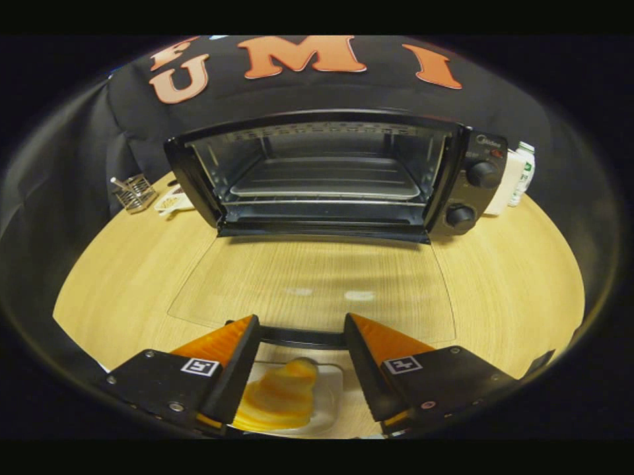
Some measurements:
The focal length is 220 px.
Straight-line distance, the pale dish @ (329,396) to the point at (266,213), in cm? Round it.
Just about 28 centimetres.
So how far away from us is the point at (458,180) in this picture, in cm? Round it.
About 17 centimetres from the camera.
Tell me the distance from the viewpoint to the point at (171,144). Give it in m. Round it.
Estimated at 0.18 metres.
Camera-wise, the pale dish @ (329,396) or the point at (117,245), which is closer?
Closer: the pale dish @ (329,396)
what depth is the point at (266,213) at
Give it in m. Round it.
Around 0.31 metres.
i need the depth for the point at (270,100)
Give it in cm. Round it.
Close to 62 centimetres.
